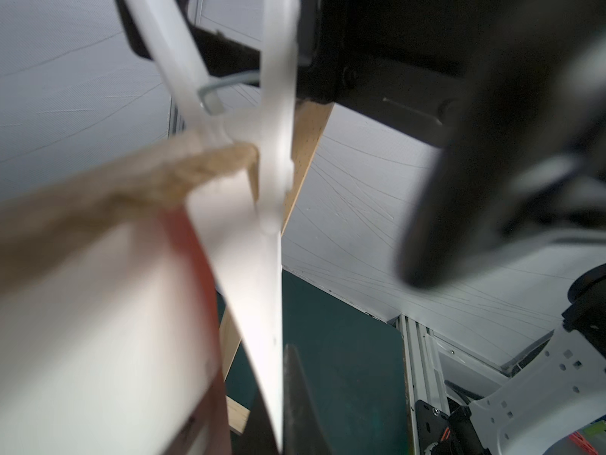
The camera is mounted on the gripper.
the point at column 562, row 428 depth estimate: 13 in.
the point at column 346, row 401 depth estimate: 19 in.
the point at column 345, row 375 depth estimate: 20 in.
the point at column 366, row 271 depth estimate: 27 in.
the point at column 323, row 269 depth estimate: 28 in.
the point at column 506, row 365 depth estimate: 27 in.
